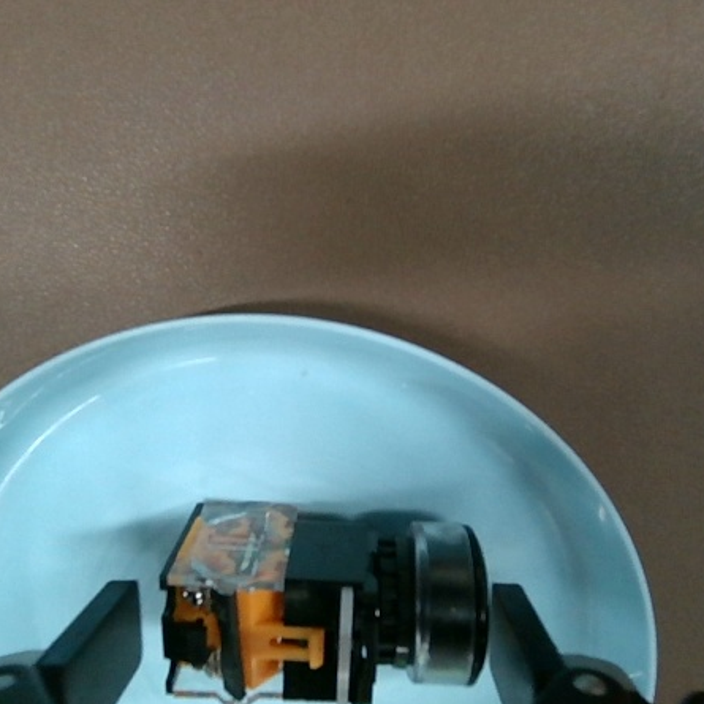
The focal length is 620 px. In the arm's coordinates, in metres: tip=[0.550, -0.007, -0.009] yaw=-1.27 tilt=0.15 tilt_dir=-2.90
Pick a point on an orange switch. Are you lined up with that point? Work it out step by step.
Orange switch: at (318, 609)
Spot straight below the gripper: (314, 618)
Error right in the picture ~ 0.004 m
Error up in the picture ~ 0.028 m
Picture right, in the arm's axes = (cos(yaw), sin(yaw)) = (cos(-1.27), sin(-1.27)) = (0.296, -0.955)
Picture up, in the arm's axes = (-sin(yaw), cos(yaw)) = (0.955, 0.296)
Move = error right * picture right + error up * picture up = 0.004 * (0.296, -0.955) + 0.028 * (0.955, 0.296) = (0.028, 0.004) m
Target = tip + move = (0.550, -0.007) + (0.028, 0.004) = (0.578, -0.003) m
Length of the move = sqrt(0.028**2 + 0.004**2) = 0.028 m
Lined up (within 0.02 m)? 0.028 >= 0.02, so no
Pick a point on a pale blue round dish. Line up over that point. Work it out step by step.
Pale blue round dish: at (34, 475)
Spot straight below the gripper: (314, 618)
Error right in the picture ~ -0.065 m
Error up in the picture ~ 0.045 m
Picture right, in the arm's axes = (cos(yaw), sin(yaw)) = (cos(-1.27), sin(-1.27)) = (0.296, -0.955)
Picture up, in the arm's axes = (-sin(yaw), cos(yaw)) = (0.955, 0.296)
Move = error right * picture right + error up * picture up = -0.065 * (0.296, -0.955) + 0.045 * (0.955, 0.296) = (0.024, 0.075) m
Target = tip + move = (0.550, -0.007) + (0.024, 0.075) = (0.574, 0.068) m
Length of the move = sqrt(0.024**2 + 0.075**2) = 0.079 m
Already lined up (within 0.02 m)? 0.079 >= 0.02, so no
